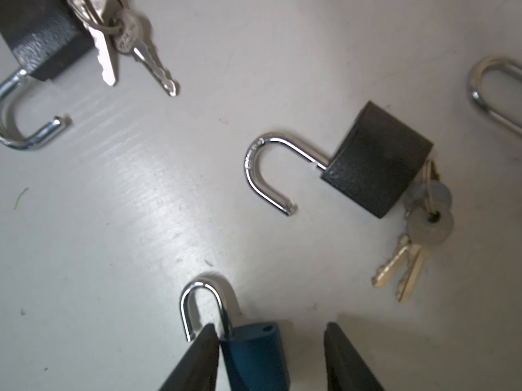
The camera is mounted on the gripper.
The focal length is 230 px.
If I nudge the gripper to the left, will it move toward the key seen at (129,42)? Yes
Should the small blue padlock seen at (252,350) go down or up in the frame in order to reach the key seen at (129,42)? up
In comparison with the key seen at (129,42), is the small blue padlock seen at (252,350) positioned left or right in the photo? right
If the gripper were moved 0.9 in forward, would its fingertips pass beyond the key seen at (129,42)? No
